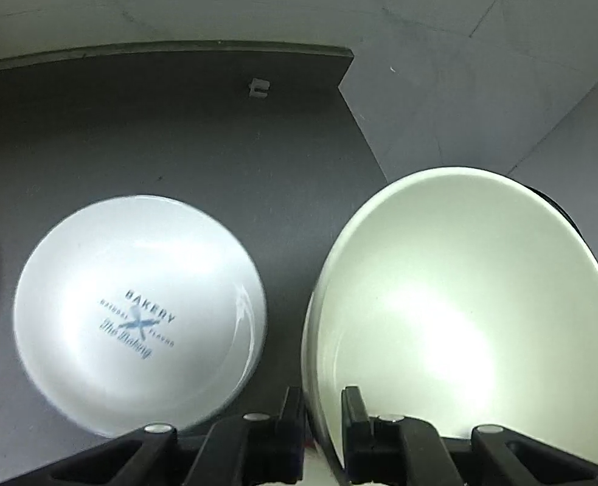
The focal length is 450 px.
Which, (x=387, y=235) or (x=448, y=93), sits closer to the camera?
(x=387, y=235)

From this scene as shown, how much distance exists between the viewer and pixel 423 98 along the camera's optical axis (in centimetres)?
61.7

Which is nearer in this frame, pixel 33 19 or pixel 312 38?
pixel 33 19

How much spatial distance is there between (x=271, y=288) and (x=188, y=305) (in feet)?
0.23

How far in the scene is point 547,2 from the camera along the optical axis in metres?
0.48

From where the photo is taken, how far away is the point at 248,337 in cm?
29.7

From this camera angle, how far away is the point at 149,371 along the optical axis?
0.28m

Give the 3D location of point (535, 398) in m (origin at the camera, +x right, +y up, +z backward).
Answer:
(0.111, -0.071, -0.183)

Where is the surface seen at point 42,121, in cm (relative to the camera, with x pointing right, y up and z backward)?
(-24.0, 11.9, -36.7)

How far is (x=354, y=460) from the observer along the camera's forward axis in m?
0.10

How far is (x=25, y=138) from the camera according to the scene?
35.2 centimetres

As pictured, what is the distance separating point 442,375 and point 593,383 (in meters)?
0.07

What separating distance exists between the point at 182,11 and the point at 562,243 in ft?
1.22

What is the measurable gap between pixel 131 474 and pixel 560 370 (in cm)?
18.7

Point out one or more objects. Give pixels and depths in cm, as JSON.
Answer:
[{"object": "large pale green bowl", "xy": [464, 322], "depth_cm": 20.4}]

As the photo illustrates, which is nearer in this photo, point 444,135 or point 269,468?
point 269,468

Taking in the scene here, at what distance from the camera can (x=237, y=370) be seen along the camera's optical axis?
0.28 metres

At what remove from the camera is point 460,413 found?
0.19 metres
